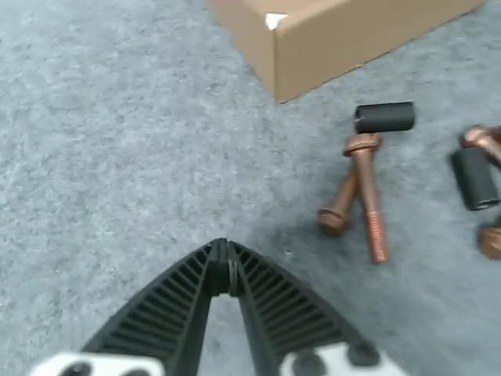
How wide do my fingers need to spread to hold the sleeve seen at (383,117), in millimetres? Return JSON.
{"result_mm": 18}
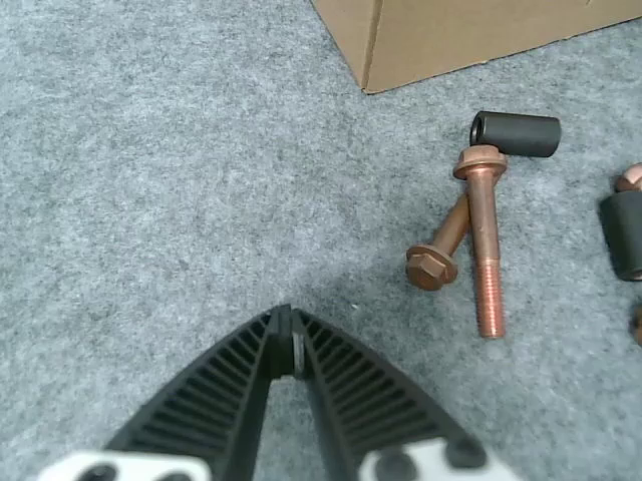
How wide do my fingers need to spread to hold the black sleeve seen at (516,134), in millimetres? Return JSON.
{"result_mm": 18}
